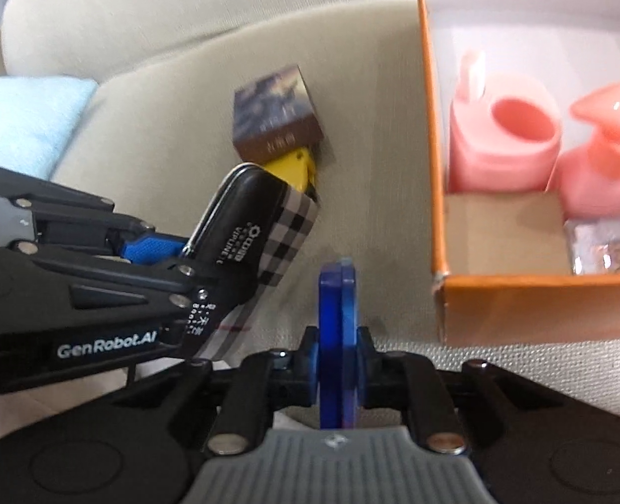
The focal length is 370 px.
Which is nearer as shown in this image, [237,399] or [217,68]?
[237,399]

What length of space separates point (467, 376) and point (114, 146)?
1.428 feet

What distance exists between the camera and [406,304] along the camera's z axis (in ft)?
0.686

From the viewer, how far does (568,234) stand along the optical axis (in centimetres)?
14.5

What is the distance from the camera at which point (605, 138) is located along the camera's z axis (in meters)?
0.118

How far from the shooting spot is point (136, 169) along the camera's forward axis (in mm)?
347

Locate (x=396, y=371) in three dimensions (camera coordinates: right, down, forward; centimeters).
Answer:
(2.2, 3.1, 9.1)

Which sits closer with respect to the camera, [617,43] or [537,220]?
[537,220]

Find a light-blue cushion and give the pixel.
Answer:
[10, 121]

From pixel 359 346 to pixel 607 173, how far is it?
139 mm

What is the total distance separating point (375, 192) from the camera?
0.807ft

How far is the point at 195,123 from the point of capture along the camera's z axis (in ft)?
1.135

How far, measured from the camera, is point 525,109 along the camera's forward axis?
0.500ft

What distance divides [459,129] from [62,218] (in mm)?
183

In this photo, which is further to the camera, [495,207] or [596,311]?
[495,207]

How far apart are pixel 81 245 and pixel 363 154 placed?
19.6 cm

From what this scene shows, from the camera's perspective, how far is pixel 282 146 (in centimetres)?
25.3

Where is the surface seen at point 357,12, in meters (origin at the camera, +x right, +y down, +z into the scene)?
(0.046, -0.262, 0.344)
